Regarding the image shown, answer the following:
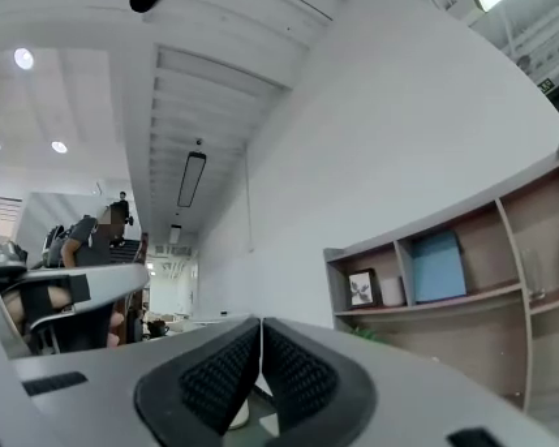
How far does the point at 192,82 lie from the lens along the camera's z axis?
137.7 cm

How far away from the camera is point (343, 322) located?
2.361 feet

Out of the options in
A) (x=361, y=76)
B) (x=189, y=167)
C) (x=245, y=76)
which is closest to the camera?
(x=361, y=76)

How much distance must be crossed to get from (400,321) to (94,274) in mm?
805

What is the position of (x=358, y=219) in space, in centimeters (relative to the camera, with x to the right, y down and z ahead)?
(34.2, -1.7, 82.4)

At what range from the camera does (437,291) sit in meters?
0.471

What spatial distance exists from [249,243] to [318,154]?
1.035 metres

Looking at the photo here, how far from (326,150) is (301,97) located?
584mm

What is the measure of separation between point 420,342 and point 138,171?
9.328 feet

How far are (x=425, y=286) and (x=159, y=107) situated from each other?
2.262 m

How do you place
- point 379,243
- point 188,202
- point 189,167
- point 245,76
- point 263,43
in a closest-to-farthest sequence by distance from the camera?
point 379,243 → point 263,43 → point 245,76 → point 189,167 → point 188,202

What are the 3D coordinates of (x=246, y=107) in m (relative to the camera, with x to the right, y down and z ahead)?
(-0.299, -1.128, 1.725)

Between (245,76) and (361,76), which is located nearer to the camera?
(361,76)

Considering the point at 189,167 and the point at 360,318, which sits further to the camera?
the point at 189,167

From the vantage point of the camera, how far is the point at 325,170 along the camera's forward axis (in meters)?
1.038

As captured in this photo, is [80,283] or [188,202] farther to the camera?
[188,202]

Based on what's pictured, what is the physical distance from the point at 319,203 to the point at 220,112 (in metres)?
1.432

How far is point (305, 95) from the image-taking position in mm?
1259

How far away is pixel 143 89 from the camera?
1.133 metres

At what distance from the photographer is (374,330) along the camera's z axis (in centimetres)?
67.4

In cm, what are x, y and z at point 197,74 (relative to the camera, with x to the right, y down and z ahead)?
(-65.9, -125.1, 132.3)

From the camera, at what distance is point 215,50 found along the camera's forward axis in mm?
1052

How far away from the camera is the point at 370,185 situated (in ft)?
2.584
